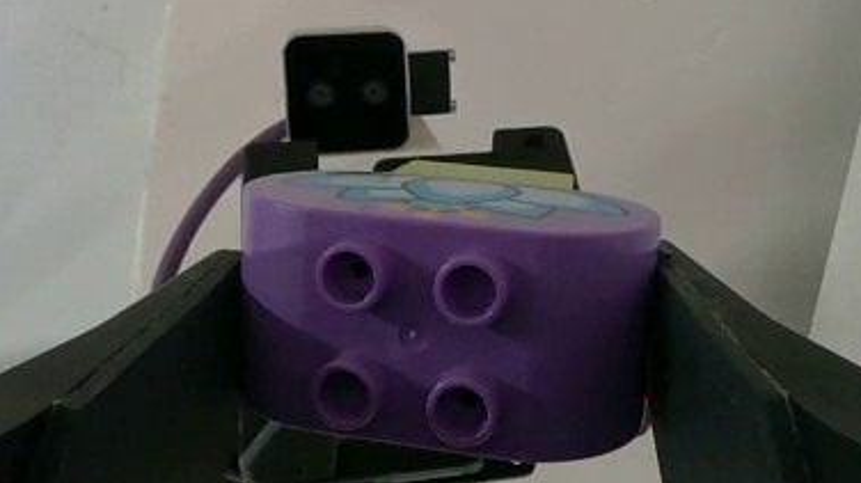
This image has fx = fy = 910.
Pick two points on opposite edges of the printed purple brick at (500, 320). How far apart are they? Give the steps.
Physical size ≈ 5.6 cm
Endpoints: (245, 294), (644, 335)
Size in pixels = √((644 − 245)² + (335 − 294)²) = 401 px
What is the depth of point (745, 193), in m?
0.74
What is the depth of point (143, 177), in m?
0.76
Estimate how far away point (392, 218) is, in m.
0.12
